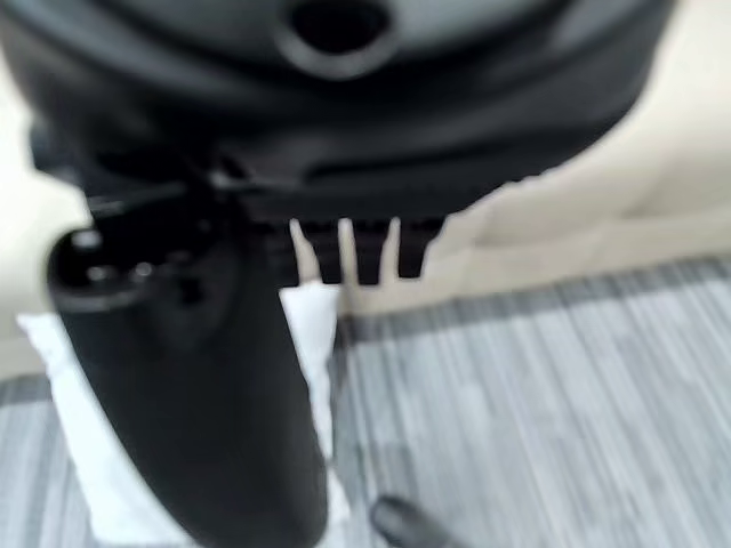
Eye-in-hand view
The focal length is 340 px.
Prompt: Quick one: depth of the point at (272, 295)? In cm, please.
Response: 7 cm

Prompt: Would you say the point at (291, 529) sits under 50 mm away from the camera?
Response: no

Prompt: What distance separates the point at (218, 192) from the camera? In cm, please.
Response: 6 cm

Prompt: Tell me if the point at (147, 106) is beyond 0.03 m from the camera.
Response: yes

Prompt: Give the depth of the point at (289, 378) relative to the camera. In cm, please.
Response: 7 cm

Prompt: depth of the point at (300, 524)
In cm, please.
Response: 9 cm

